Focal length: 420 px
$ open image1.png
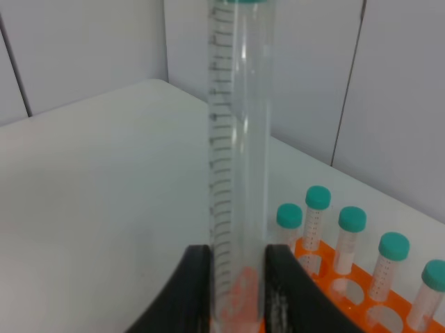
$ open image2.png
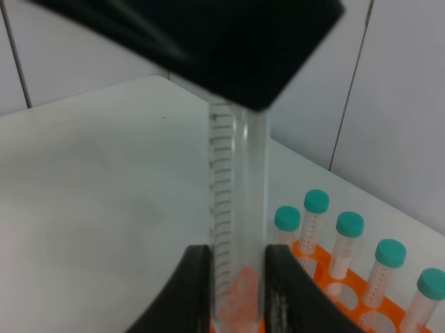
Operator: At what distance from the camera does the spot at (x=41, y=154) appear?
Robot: 0.569 m
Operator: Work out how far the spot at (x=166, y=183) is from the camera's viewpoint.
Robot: 0.539 m
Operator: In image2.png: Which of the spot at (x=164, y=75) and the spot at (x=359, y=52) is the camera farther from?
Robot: the spot at (x=164, y=75)
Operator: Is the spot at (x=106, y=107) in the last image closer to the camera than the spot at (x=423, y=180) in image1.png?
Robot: no
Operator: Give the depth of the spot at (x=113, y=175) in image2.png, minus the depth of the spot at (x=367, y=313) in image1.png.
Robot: 0.196 m
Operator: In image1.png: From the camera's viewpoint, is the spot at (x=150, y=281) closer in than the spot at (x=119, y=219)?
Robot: yes
